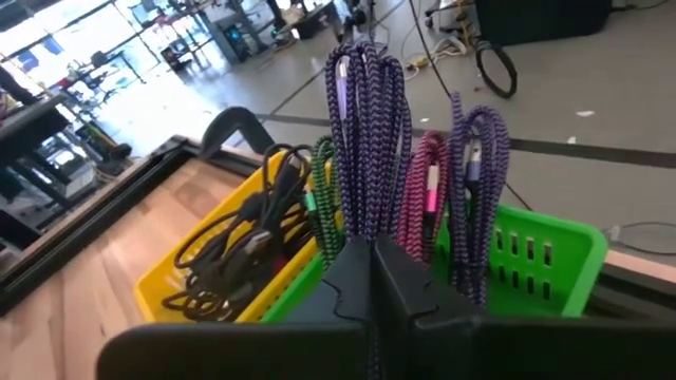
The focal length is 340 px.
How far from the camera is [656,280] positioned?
14.5 centimetres

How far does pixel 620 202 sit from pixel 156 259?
1.285m

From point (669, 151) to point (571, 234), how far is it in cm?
139.9

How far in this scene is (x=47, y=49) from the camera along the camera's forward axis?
3.704m

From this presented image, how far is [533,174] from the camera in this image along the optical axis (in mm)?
1277

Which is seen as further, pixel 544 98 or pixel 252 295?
pixel 544 98

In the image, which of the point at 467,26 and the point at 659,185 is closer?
the point at 659,185

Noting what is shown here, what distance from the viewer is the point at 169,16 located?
4.293 meters

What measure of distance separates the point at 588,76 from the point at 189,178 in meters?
1.776

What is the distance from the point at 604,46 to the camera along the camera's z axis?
5.338ft

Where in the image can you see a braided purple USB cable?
[363, 148]

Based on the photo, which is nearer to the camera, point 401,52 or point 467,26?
point 467,26

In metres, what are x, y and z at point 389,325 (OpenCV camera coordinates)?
(0.012, 0.031, 0.079)

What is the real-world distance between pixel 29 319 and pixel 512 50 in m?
2.305

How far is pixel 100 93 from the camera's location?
412.7cm

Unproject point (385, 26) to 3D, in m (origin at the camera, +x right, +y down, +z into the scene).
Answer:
(0.471, -1.561, 3.225)

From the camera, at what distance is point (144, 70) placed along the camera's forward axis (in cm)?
436.5

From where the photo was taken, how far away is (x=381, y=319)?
85mm
